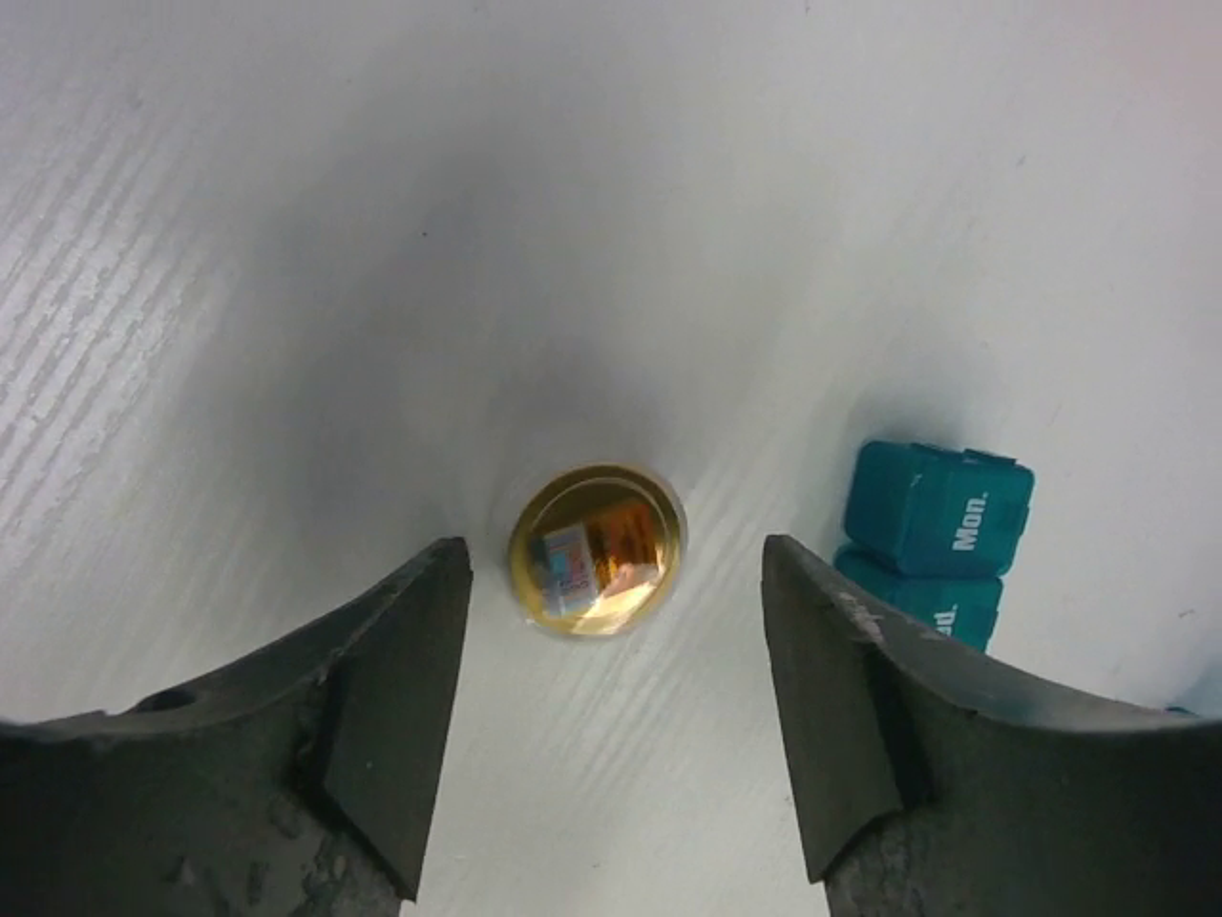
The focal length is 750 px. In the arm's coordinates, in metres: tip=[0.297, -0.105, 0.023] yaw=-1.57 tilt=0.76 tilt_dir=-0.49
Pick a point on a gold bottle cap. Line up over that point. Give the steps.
Gold bottle cap: pixel (596, 543)
Where the gripper would land: (610, 553)
Error right in the picture ≈ -0.003 m
Error up in the picture ≈ 0.003 m
Picture right, in the arm's axes = (cos(yaw), sin(yaw)) = (cos(-1.57), sin(-1.57)) = (0.001, -1.000)
Picture up, in the arm's axes = (-sin(yaw), cos(yaw)) = (1.000, 0.001)
Move = error right × picture right + error up × picture up = -0.003 × (0.001, -1.000) + 0.003 × (1.000, 0.001) = (0.003, 0.003) m
New position = tip + move = (0.297, -0.105) + (0.003, 0.003) = (0.300, -0.102) m
Distance to move = √(0.003² + 0.003²) = 0.004 m
Lined up before moving (within 0.02 m)? 0.004 < 0.02, so yes
